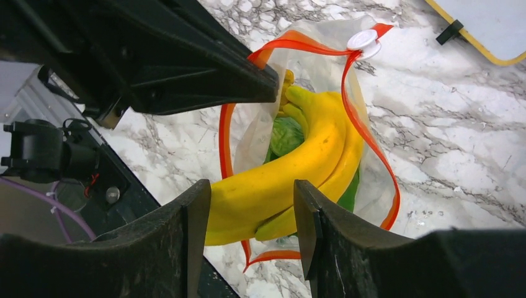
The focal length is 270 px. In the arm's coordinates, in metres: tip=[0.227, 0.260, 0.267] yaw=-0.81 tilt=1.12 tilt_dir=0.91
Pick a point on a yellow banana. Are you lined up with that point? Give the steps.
Yellow banana: pixel (250, 195)
Where the gripper would land if it went straight down: (257, 185)
Offset right in the image ≈ -0.004 m
Offset up in the image ≈ -0.006 m
Image right, in the arm's axes = (cos(yaw), sin(yaw)) = (cos(-0.81), sin(-0.81)) = (0.689, -0.724)
Image up, in the arm's axes = (-sin(yaw), cos(yaw)) = (0.724, 0.689)
Move = offset right × image right + offset up × image up = -0.004 × (0.689, -0.724) + (-0.006) × (0.724, 0.689) = (-0.007, -0.001) m
New position = tip + move = (0.227, 0.260) + (-0.007, -0.001) = (0.220, 0.259) m
Length of the move = √((-0.007)² + (-0.001)²) = 0.007 m
Lined up (within 0.02 m)? 0.007 < 0.02, so yes
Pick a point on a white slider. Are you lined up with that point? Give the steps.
White slider: pixel (364, 43)
Where the gripper would land if it went straight down: (257, 185)
Offset right in the image ≈ 0.064 m
Offset up in the image ≈ 0.070 m
Image right, in the arm's axes = (cos(yaw), sin(yaw)) = (cos(-0.81), sin(-0.81)) = (0.689, -0.724)
Image up, in the arm's axes = (-sin(yaw), cos(yaw)) = (0.724, 0.689)
Move = offset right × image right + offset up × image up = 0.064 × (0.689, -0.724) + 0.070 × (0.724, 0.689) = (0.095, 0.002) m
New position = tip + move = (0.227, 0.260) + (0.095, 0.002) = (0.322, 0.262) m
Length of the move = √(0.095² + 0.002²) = 0.095 m
Lined up (within 0.02 m)? 0.095 ≥ 0.02, so no
